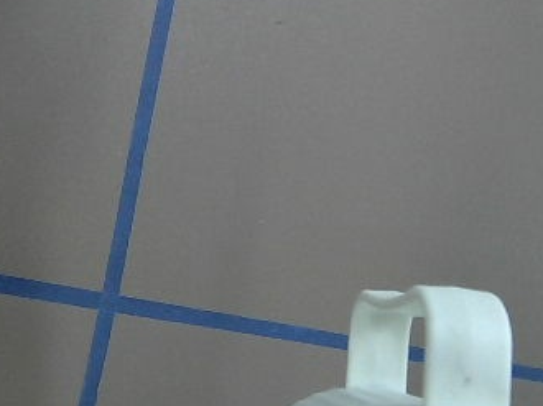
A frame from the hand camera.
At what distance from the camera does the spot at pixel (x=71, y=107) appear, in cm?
41.2
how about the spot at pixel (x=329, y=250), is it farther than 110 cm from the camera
No.
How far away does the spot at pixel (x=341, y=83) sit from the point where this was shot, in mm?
497
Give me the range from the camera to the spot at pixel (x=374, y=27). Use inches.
20.0
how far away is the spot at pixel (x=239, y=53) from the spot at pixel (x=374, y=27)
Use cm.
10.2
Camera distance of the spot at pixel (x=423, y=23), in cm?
52.8
